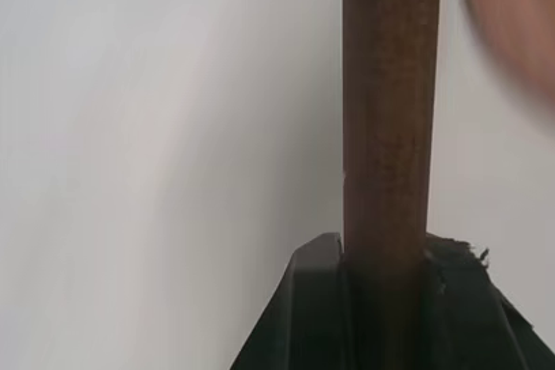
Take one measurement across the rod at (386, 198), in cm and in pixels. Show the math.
Physical span: about 1.2 cm
Edges: (344, 198), (426, 198)
Apparent span = 426 - 344 = 82 px
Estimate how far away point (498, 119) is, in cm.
20.1
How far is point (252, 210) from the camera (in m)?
0.21
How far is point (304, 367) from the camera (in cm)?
6.4
